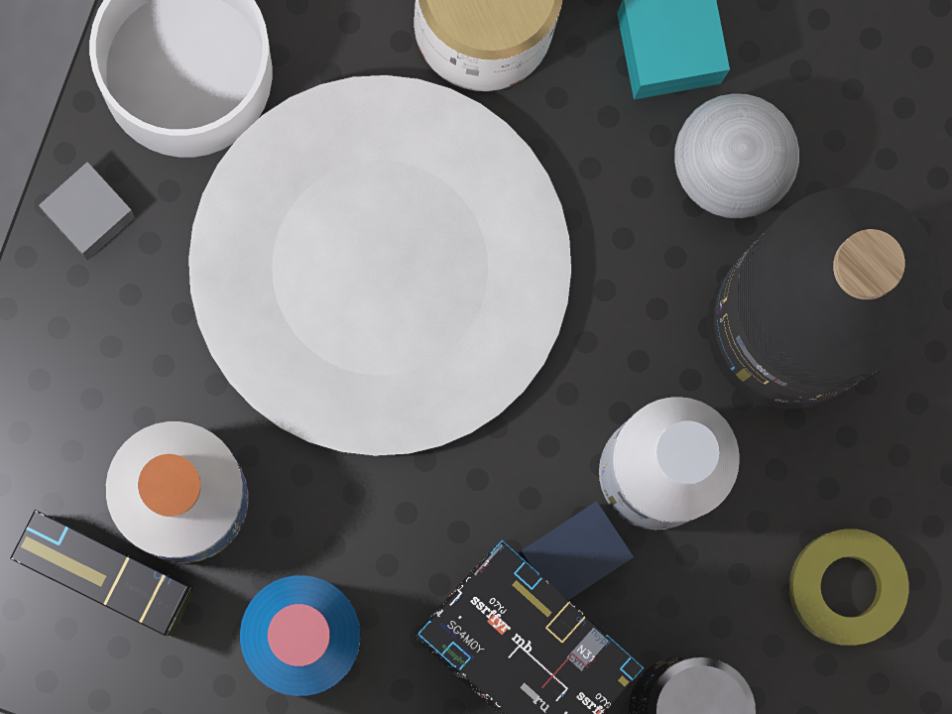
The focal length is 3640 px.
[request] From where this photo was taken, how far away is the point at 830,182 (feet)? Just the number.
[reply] 6.3
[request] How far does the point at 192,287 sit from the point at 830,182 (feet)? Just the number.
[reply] 1.1
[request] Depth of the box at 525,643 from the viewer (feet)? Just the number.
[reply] 5.7
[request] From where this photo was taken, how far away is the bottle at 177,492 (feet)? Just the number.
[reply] 5.8
